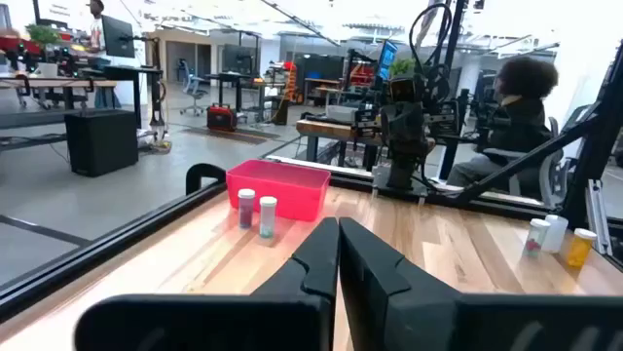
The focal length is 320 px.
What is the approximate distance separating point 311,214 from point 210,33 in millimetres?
5216

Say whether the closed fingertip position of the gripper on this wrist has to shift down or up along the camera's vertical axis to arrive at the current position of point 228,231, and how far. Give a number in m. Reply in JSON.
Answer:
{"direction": "down", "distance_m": 0.068}

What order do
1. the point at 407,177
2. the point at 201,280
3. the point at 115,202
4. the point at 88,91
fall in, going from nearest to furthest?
the point at 201,280
the point at 407,177
the point at 115,202
the point at 88,91

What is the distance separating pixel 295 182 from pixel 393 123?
0.786ft

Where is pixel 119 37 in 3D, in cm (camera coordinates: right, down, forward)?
(-224.4, -162.1, 360.0)

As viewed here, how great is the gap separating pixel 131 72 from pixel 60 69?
77.1 cm

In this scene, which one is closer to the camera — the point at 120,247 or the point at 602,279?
the point at 120,247

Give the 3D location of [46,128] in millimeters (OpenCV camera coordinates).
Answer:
(-2885, -538, 3362)

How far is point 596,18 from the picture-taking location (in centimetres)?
369.1

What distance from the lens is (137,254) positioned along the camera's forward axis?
426mm

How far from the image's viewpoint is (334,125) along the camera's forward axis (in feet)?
6.011

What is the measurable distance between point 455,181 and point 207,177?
0.587 metres

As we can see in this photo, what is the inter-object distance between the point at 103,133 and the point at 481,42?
179.77 inches

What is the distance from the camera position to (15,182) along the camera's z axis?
267.6 centimetres

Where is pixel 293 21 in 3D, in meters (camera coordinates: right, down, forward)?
(-0.304, -2.353, 4.735)

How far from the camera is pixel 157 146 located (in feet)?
12.866

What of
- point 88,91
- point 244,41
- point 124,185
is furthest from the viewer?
point 244,41

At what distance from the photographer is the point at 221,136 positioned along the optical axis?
16.840ft

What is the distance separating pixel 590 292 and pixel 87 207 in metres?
2.910

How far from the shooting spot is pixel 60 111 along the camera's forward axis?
3181 millimetres

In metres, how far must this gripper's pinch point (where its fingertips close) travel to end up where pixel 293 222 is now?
0.463

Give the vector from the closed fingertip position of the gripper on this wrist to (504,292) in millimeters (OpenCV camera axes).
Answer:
(251, 136, 317)

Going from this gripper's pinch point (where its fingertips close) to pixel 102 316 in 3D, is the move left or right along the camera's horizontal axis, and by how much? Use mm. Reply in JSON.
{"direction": "left", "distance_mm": 33}

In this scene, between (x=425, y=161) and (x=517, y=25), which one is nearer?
(x=425, y=161)

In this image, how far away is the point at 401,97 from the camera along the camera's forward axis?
2.096ft

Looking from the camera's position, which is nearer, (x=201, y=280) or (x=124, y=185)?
(x=201, y=280)

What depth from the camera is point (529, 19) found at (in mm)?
3924
